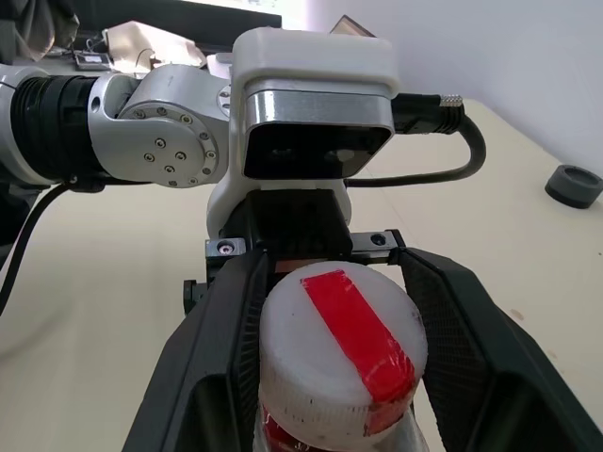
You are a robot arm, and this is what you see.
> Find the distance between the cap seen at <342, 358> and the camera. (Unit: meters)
0.07m.
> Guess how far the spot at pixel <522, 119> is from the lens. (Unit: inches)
28in.
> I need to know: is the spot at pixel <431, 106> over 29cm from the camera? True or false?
False.
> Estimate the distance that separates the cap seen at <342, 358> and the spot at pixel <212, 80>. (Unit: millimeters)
188mm.
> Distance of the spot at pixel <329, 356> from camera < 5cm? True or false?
False.
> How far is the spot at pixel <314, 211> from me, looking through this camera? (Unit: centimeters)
14cm.
